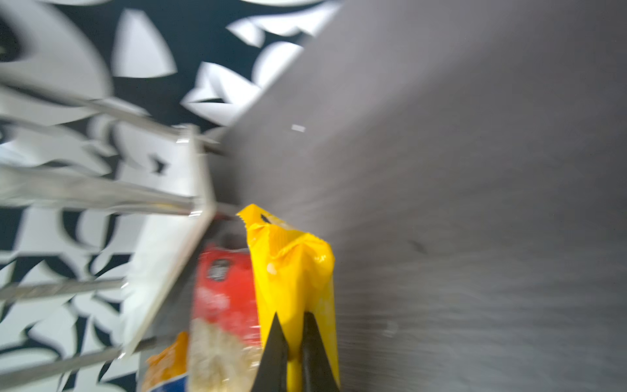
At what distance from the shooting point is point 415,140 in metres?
0.167

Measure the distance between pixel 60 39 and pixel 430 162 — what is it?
0.470 meters

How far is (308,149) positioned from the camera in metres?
0.255

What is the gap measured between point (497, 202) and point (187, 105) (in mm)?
467

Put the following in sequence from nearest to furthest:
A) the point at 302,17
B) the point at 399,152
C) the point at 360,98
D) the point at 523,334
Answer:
the point at 523,334
the point at 399,152
the point at 360,98
the point at 302,17

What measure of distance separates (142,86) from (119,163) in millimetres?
268

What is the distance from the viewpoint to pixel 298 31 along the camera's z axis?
310mm

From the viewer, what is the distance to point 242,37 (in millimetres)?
314

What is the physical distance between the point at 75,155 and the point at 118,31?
362 mm

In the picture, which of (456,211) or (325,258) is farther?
(456,211)

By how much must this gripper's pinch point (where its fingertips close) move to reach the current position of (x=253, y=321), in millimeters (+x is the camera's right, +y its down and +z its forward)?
(-49, 62, 119)

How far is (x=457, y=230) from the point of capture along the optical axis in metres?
0.139

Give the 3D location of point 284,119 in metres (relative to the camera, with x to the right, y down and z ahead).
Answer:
(-0.025, -0.100, 0.299)

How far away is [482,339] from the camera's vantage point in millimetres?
123

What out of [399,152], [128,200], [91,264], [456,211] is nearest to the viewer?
[456,211]

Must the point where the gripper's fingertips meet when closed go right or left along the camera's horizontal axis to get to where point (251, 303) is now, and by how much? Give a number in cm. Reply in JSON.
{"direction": "left", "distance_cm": 5.2}

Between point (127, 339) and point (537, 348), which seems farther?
point (127, 339)

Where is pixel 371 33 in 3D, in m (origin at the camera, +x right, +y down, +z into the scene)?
(0.067, -0.151, 0.215)

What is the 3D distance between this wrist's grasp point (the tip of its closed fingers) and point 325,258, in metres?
0.029

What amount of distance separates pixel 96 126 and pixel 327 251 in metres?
0.567

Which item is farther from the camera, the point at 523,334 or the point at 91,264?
the point at 91,264

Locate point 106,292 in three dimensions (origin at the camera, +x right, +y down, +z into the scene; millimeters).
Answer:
(-595, 267, 664)

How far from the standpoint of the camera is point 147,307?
0.410 metres

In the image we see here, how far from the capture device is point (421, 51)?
175mm

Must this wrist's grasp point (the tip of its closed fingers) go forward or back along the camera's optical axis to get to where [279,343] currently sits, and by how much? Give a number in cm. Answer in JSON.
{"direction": "back", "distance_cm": 2.7}

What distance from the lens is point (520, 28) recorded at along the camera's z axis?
133 millimetres

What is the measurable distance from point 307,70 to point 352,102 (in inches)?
3.80
